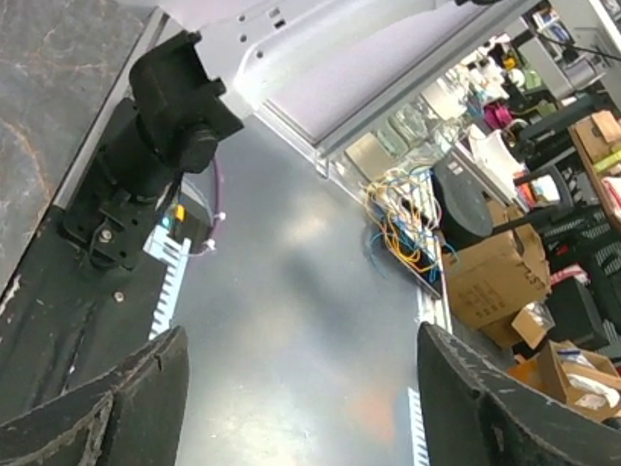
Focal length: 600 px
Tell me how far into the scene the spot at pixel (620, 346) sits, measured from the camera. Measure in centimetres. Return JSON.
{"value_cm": 368.6}
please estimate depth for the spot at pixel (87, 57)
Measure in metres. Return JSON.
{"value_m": 0.613}
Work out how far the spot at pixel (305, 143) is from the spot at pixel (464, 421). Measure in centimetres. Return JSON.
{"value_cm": 77.5}
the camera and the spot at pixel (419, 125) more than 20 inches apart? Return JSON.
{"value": true}
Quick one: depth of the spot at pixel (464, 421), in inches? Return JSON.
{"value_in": 4.0}
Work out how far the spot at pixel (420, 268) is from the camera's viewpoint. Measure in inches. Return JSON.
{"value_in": 35.3}
